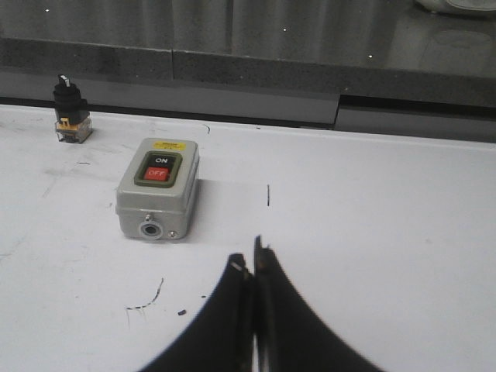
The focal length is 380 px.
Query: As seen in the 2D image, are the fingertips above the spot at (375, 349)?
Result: yes
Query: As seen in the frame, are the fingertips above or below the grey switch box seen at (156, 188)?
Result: below
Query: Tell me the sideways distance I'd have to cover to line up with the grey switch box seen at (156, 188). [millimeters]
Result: left: 77 mm
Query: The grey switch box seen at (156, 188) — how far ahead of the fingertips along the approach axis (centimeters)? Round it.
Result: 19 cm
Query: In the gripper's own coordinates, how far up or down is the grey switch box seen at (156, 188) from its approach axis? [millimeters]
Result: down: 47 mm
